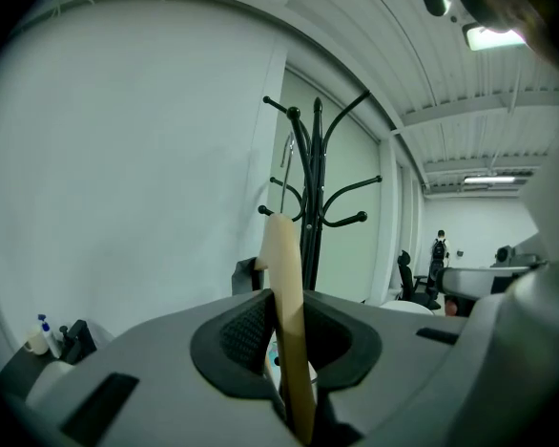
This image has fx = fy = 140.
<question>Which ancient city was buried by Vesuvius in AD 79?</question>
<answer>Pompeii</answer>
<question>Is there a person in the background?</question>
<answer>Yes, someone is standing at the far end of the room.</answer>
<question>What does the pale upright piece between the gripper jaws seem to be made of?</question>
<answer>Wood</answer>
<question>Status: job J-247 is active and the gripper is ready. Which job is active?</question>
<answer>Job J-247</answer>
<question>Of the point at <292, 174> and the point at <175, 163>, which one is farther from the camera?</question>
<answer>point at <292, 174></answer>
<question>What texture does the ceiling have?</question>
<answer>The ceiling has a ribbed, corrugated texture.</answer>
